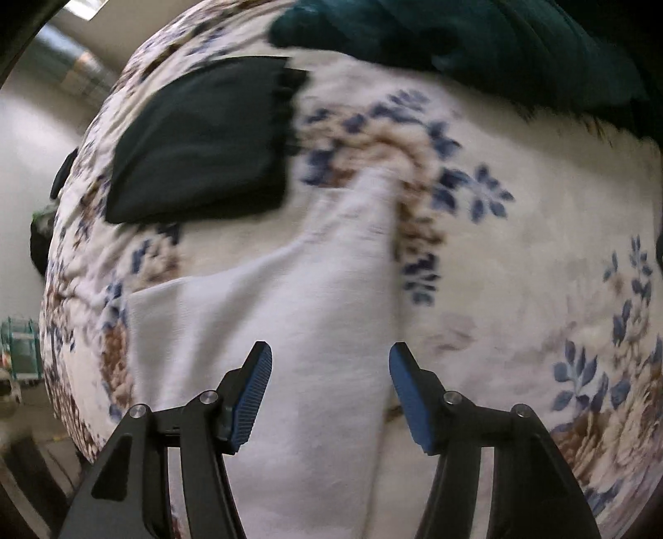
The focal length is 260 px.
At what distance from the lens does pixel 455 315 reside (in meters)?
0.147

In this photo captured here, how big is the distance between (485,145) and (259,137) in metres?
0.186

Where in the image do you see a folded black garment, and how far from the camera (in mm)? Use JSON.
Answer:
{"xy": [202, 140], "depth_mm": 181}

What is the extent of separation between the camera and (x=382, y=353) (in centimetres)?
15.2

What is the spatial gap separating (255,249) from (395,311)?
111mm

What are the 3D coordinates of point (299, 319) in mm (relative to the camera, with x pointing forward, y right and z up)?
(160, -21, -25)

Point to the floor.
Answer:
(25,137)

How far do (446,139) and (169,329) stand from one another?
26.9 centimetres

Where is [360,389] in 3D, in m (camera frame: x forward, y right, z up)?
(0.150, 0.018, -0.068)

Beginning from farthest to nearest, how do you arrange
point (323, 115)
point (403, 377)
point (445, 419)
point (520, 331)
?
point (323, 115)
point (520, 331)
point (403, 377)
point (445, 419)

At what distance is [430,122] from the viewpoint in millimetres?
159

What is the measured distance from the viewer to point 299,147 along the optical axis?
183mm

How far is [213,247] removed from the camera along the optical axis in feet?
0.632

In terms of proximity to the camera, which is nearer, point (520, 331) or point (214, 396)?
point (214, 396)

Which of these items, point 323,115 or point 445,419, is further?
point 323,115

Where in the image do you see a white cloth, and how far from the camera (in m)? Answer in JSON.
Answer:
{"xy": [314, 299], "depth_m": 0.160}

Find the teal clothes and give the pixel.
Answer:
(477,37)

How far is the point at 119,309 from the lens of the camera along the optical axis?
21.7 centimetres

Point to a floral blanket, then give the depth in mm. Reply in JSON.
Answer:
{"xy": [517, 269], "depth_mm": 138}

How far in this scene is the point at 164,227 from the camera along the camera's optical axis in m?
0.208

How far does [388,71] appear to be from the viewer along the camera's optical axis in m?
0.169

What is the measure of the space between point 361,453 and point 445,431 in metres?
0.113
